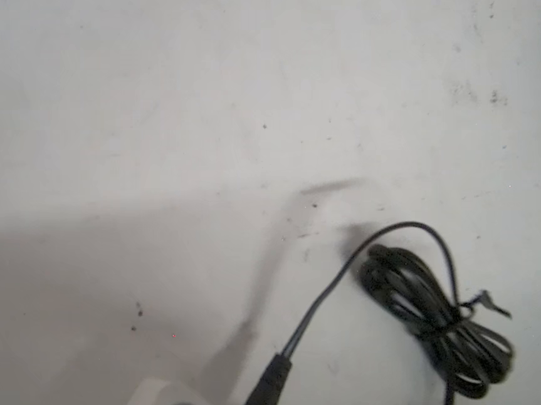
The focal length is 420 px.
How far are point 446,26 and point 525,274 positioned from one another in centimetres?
11.2

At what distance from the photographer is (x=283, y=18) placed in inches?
7.07

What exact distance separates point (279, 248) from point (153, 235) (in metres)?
0.04

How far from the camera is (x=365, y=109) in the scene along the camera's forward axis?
187 mm

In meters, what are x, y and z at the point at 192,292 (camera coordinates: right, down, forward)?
(-0.025, 0.026, 0.128)

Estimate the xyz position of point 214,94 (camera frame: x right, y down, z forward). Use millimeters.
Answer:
(-22, -36, 153)

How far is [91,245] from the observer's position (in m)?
0.12

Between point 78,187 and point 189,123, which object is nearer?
point 78,187

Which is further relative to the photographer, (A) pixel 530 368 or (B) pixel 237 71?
(A) pixel 530 368

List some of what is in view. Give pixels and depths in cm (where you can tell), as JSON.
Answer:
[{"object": "black barrel plug", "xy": [259, 399]}, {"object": "tied coil", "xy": [432, 318], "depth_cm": 16.2}]

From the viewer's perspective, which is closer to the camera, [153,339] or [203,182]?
[153,339]

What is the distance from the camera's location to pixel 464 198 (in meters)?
0.20

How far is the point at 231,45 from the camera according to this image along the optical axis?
163mm

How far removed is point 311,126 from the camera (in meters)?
0.17

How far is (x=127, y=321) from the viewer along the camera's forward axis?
11.6 centimetres

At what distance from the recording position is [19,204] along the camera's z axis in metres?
0.11

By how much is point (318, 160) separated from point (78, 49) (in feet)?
0.30
